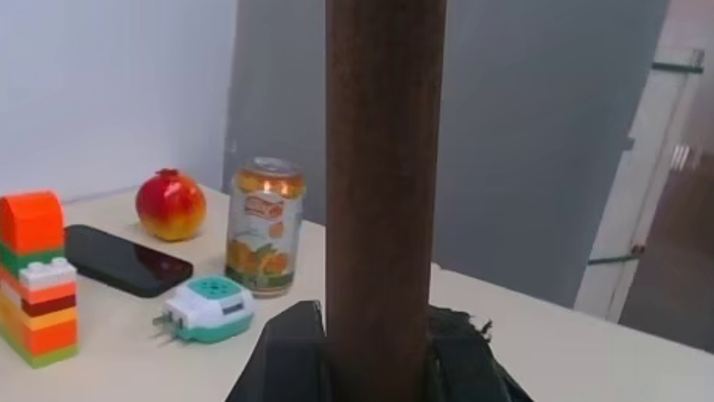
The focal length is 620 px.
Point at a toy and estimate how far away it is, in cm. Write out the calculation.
Position in the image: (35, 309)
Edge pixels: (27, 194), (39, 367)
Size in the image = √((39 - 27)² + (367 - 194)²) = 173 px
Real size ≈ 11.2 cm
Depth = focal length × real size / size in the image = 620 × 11.2 / 173 = 40.1 cm
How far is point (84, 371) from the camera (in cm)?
40.4
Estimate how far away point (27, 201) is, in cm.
38.6
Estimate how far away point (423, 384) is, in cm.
7.6
